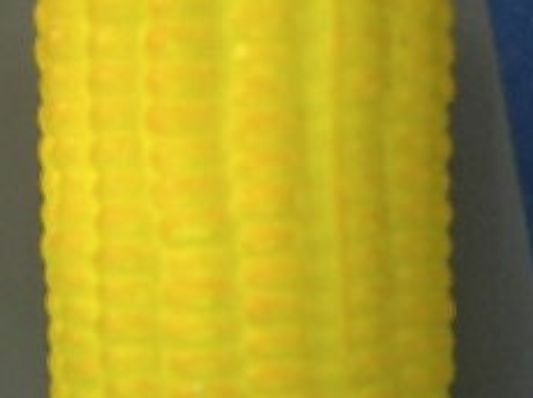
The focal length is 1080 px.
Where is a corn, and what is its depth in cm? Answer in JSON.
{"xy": [246, 54], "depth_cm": 11.9}
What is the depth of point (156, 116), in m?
0.121
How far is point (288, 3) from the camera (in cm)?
11.8
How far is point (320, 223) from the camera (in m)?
0.121
